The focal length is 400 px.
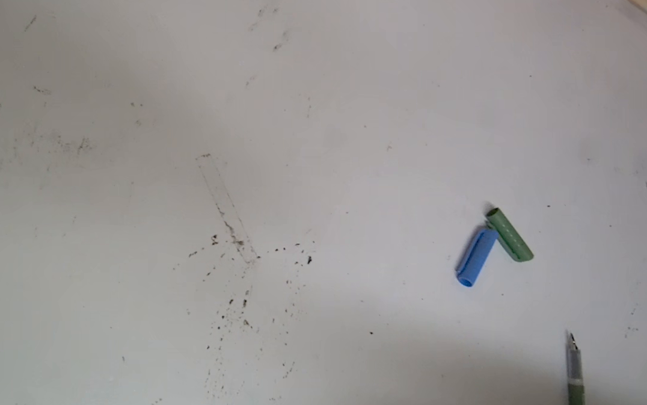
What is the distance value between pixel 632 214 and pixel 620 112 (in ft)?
0.38

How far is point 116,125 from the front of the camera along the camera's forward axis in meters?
0.28

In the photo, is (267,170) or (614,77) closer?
(267,170)

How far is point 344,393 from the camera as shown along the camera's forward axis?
0.32 meters

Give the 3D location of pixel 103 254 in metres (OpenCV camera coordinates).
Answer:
(-0.151, 0.034, 0.255)

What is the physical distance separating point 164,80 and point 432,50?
263 millimetres

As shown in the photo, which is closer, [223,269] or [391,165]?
[223,269]

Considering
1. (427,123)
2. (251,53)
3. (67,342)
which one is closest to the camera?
(67,342)

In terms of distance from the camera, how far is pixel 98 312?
0.25m

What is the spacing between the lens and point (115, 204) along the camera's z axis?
0.867 feet

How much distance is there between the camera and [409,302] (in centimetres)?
35.8

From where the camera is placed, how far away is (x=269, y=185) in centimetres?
32.0

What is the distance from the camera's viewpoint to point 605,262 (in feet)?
1.57

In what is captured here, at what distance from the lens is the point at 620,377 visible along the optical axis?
0.46 metres

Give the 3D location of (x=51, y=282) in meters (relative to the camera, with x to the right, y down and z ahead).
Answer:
(-0.179, 0.049, 0.237)

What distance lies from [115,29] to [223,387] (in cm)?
25.9

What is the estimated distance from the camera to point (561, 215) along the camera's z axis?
0.46 m

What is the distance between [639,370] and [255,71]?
1.614 ft

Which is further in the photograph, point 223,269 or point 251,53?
point 251,53

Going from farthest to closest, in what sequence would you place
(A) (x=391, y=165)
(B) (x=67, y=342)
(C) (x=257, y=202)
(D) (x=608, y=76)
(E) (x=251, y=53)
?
1. (D) (x=608, y=76)
2. (A) (x=391, y=165)
3. (E) (x=251, y=53)
4. (C) (x=257, y=202)
5. (B) (x=67, y=342)

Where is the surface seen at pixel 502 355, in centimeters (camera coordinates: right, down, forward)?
(16.2, 13.5, 39.3)

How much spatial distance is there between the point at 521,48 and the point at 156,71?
38.8 cm
